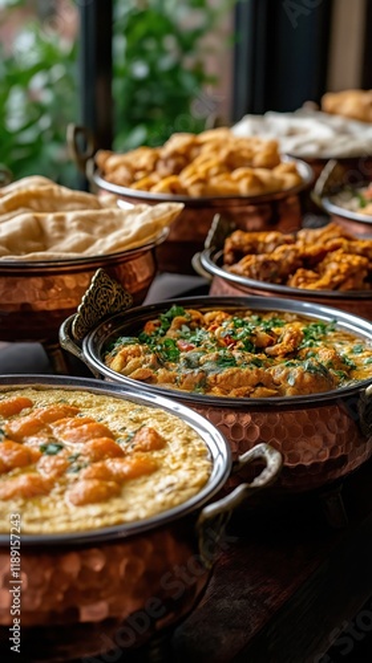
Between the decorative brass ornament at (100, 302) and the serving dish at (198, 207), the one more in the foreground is the decorative brass ornament.
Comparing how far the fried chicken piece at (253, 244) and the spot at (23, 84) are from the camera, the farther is the spot at (23, 84).
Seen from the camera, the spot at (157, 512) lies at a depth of 1.15 m.
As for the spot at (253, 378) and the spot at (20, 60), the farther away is the spot at (20, 60).
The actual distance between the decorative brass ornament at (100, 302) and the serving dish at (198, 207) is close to 0.37 m.
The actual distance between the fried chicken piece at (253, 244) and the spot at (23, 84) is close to 0.95 m.
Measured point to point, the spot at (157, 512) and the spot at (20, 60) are 1.53 m apart.
